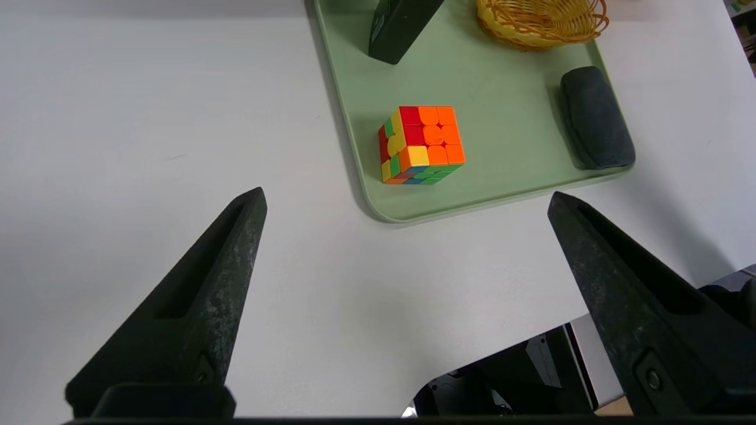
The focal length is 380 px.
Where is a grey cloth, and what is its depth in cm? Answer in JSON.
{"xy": [594, 121], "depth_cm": 43.1}
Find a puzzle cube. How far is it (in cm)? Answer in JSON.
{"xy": [418, 134], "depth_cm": 32.3}
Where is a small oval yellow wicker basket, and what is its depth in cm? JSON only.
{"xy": [579, 19], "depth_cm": 47.4}
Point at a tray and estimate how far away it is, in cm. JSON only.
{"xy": [460, 71], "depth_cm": 42.9}
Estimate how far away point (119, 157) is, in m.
0.294
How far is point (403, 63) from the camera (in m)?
0.404
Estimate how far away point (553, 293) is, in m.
0.405
